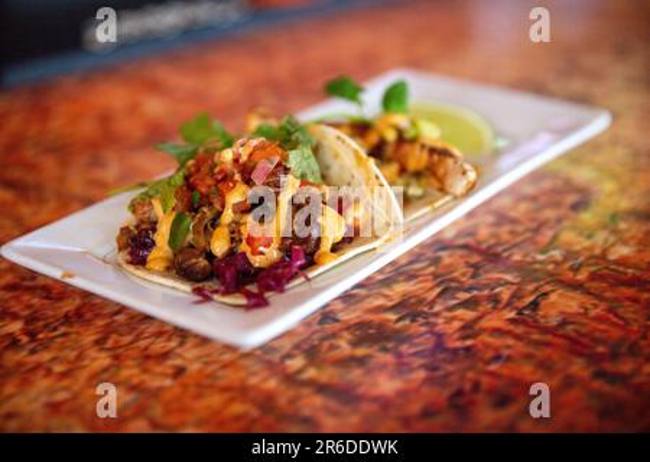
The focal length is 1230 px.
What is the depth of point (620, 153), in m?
0.69
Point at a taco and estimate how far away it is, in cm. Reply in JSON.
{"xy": [256, 210], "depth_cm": 54.5}
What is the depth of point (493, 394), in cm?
48.6
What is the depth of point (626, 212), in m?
0.62
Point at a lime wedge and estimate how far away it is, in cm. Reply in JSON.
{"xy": [458, 127], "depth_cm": 69.4}
